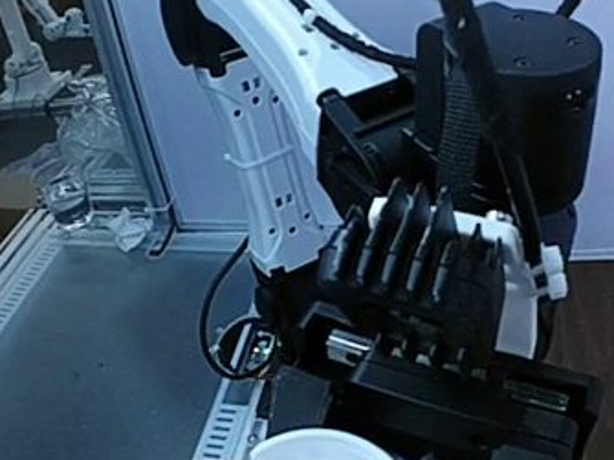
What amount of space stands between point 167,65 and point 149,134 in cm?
10.9

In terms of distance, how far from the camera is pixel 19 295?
0.814 meters

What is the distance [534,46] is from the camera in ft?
0.623

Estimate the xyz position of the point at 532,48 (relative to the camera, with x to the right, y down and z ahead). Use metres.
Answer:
(0.074, -0.058, 0.189)

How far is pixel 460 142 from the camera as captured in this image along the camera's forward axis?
0.202 meters

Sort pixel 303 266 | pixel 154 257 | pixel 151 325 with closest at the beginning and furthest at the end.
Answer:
pixel 303 266 < pixel 151 325 < pixel 154 257

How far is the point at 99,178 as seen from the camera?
39.99 inches

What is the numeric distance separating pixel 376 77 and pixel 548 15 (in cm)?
11.6

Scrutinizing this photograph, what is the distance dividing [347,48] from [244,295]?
0.480 m

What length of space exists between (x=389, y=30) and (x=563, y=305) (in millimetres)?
364

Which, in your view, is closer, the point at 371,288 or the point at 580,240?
the point at 371,288

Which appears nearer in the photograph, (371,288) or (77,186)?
(371,288)

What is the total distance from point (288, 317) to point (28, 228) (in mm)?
580

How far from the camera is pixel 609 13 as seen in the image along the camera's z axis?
578 mm

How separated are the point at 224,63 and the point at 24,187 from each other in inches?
59.05

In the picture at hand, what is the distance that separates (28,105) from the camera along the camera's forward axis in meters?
1.268

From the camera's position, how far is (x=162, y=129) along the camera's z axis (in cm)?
78.3

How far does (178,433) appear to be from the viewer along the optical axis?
607 mm

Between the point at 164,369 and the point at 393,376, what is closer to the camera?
the point at 393,376

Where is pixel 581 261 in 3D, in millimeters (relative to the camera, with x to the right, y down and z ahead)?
(335, 43, 713)

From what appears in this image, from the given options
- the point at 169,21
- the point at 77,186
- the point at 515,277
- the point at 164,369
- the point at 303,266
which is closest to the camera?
the point at 515,277

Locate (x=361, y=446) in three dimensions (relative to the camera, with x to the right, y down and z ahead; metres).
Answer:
(0.008, 0.032, 0.088)

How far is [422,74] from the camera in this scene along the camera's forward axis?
0.757ft
